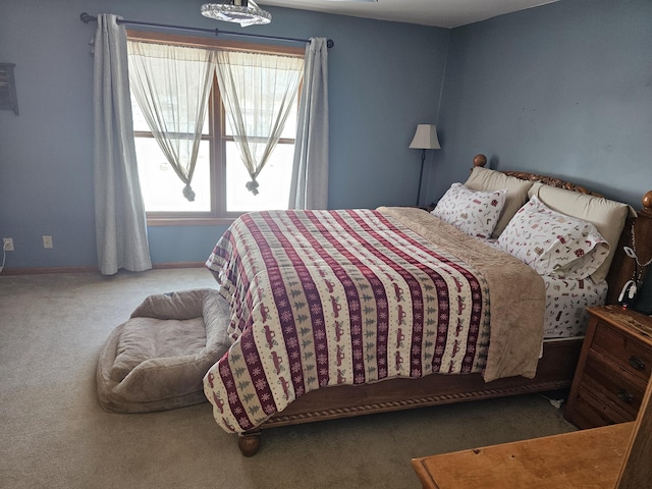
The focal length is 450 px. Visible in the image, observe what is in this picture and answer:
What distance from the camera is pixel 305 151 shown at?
418 cm

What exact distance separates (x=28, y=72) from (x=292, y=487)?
3.57m

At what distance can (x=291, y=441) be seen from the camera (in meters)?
2.17

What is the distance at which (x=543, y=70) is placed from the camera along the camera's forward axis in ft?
10.7

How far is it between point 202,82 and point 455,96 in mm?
2331

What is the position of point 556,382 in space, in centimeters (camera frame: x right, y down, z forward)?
(129, 77, 254)

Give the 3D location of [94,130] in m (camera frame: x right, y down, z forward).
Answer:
(-1.87, -0.92, 3.66)

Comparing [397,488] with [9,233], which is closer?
[397,488]

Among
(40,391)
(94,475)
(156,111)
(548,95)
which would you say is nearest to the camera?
(94,475)

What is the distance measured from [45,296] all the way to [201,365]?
1912mm

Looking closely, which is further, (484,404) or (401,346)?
(484,404)

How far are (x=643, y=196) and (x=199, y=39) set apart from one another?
339 cm

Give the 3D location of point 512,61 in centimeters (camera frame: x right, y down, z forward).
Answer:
(147, -144, 357)

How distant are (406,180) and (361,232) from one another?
1.88 meters

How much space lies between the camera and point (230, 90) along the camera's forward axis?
393 centimetres

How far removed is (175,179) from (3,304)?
1643mm

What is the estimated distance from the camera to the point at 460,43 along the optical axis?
167 inches

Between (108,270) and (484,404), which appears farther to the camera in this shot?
(108,270)

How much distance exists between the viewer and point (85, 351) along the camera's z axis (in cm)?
278

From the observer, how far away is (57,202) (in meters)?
3.79

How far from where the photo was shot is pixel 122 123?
3660 millimetres

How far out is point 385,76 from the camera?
434 centimetres

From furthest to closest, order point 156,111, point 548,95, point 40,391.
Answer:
point 156,111 → point 548,95 → point 40,391
